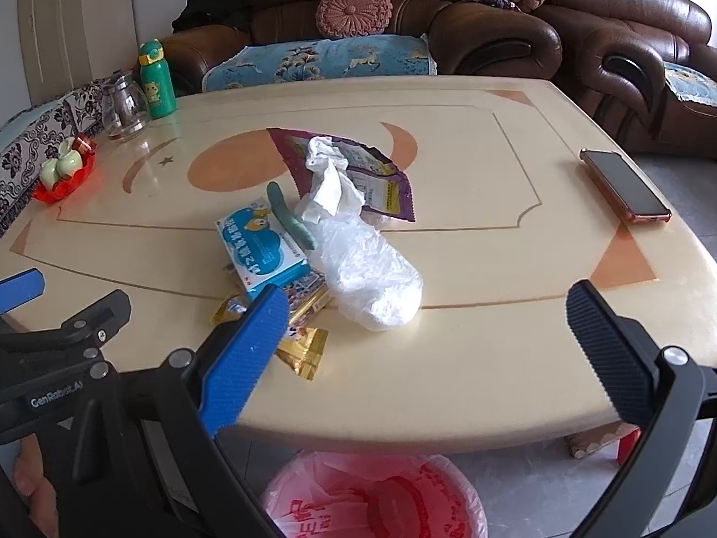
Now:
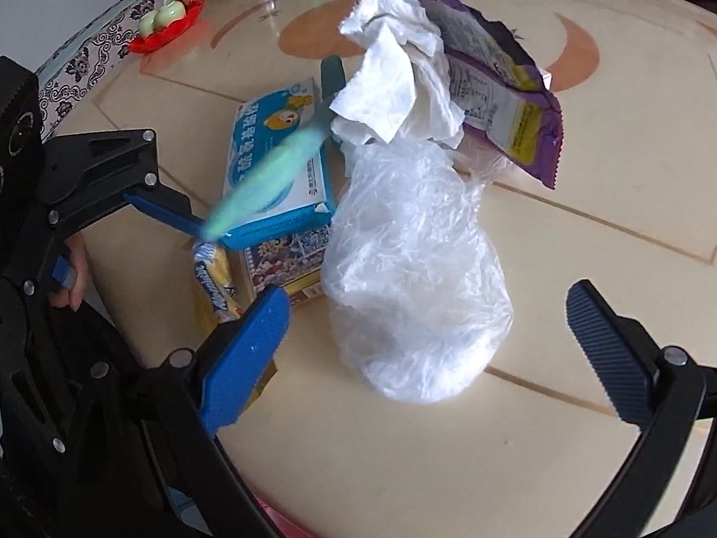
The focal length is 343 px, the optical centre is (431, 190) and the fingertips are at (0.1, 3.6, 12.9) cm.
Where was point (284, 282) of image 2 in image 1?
[301, 304]
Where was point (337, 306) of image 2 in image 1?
[343, 293]
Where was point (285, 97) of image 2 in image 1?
[250, 212]
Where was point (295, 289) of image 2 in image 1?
[308, 306]
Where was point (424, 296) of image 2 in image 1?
[378, 276]
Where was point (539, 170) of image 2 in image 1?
[404, 214]
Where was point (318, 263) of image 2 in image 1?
[314, 289]
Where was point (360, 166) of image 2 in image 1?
[325, 229]
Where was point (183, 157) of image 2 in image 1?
[163, 275]
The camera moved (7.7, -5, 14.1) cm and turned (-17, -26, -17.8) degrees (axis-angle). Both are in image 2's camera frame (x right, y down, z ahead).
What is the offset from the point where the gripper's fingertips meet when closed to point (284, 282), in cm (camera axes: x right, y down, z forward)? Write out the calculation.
In image 1: (301, 304)
Lens distortion: large, but it mostly cancels out here
Without the rotation = (301, 304) rotated by (17, 26, 17.8) degrees = (453, 177)
Disparity in x = 453 − 284 = 169 px
Pixels from centre = 453 − 431 = 22 px
Depth = (focal length × move right − pixels from centre × move ahead) / disparity = (343 × 7.7 − 22 × 14.1) / 169 = (2641.1 − 310.2) / 169 = 2330.9 / 169 = 13.8 cm
Right of the camera ≈ -6.5 cm
Down from the camera ≈ 4.1 cm
Offset = (right, down, depth) − fingertips = (-6.5, 4.1, 13.8) − (0.1, 3.6, 12.9) = (-6.6, 0.5, 0.9) cm
Between the fingers? no
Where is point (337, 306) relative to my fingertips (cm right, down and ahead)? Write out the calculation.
In image 1: (343, 293)
Lens distortion: small
Without the rotation = (343, 293) rotated by (17, 26, 17.8) degrees = (490, 181)
Disparity in x = 490 − 337 = 153 px
Pixels from centre = 490 − 431 = 59 px
Depth = (focal length × move right − pixels from centre × move ahead) / disparity = (343 × 7.7 − 59 × 14.1) / 153 = (2641.1 − 831.9) / 153 = 1809.2 / 153 = 11.8 cm
Right of the camera ≈ -3.4 cm
Down from the camera ≈ 4.3 cm
Offset = (right, down, depth) − fingertips = (-3.4, 4.3, 11.8) − (0.1, 3.6, 12.9) = (-3.5, 0.7, -1.1) cm
Between the fingers? maybe
